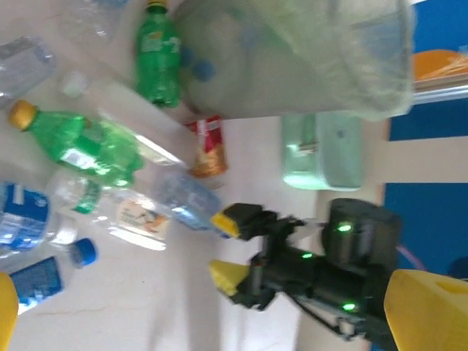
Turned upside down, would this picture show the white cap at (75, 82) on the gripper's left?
No.
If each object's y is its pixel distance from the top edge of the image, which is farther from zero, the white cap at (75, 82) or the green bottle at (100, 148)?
The green bottle.
